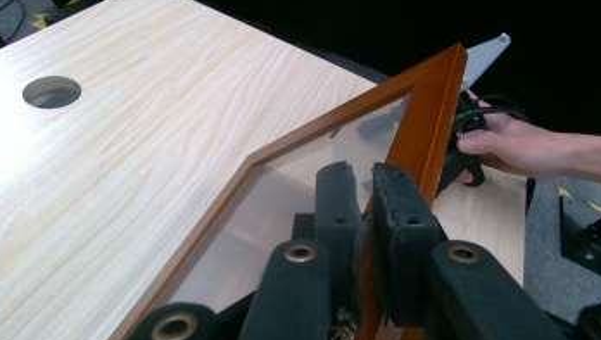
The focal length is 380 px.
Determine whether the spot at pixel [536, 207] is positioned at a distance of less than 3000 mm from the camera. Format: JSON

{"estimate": true}

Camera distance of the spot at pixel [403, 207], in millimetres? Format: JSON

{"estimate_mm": 85}

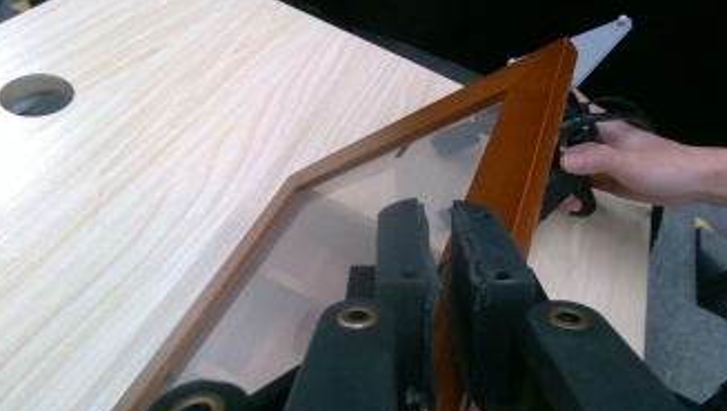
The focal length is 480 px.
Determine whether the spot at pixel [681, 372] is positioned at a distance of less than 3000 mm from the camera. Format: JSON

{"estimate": true}

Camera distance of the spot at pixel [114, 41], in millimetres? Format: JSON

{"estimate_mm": 453}

